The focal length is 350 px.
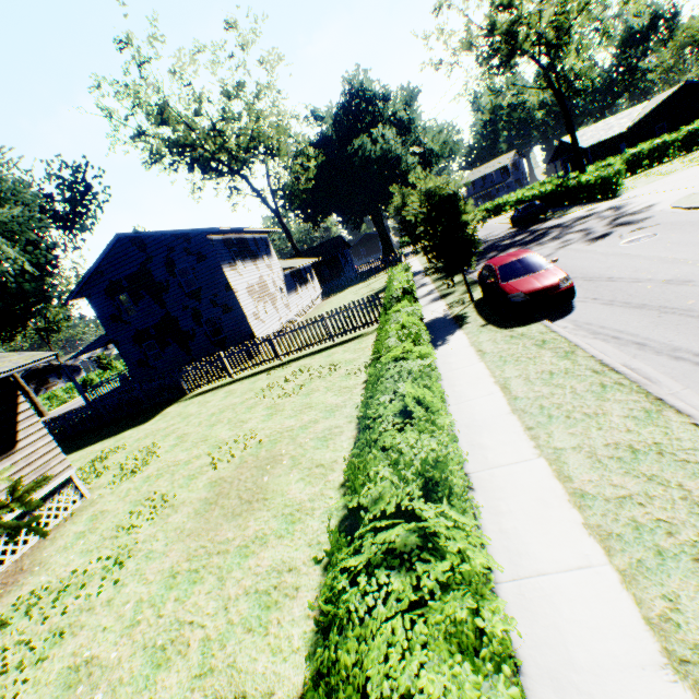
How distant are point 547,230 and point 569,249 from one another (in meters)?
8.79

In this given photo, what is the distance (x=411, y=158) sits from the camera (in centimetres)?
5025

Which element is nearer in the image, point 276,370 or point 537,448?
point 537,448

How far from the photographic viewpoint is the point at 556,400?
20.5 feet

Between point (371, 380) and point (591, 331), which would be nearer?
point (371, 380)

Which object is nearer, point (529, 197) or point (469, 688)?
point (469, 688)

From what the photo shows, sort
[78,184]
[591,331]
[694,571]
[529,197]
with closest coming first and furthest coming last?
[694,571] → [591,331] → [78,184] → [529,197]

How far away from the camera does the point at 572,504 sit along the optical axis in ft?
13.9

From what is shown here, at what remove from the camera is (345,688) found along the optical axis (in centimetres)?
198

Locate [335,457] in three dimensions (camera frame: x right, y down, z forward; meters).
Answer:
(-0.30, 2.34, 7.59)

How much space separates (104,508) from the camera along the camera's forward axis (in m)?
9.91

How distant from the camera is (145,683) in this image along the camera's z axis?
14.4 ft

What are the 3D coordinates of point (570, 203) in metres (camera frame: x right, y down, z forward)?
(20.20, -13.32, 31.92)

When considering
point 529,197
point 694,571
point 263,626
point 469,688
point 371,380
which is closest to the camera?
point 469,688

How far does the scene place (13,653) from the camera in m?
5.77

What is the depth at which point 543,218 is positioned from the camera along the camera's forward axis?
1200 inches

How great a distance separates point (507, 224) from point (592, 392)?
3900cm

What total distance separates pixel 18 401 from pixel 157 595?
27.3 feet

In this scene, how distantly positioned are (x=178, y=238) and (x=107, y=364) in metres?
40.4

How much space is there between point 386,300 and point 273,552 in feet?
31.7

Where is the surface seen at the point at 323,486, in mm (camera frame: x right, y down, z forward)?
(-497, 2652, 6762)

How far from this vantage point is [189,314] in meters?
23.2

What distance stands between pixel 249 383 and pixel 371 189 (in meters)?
43.9
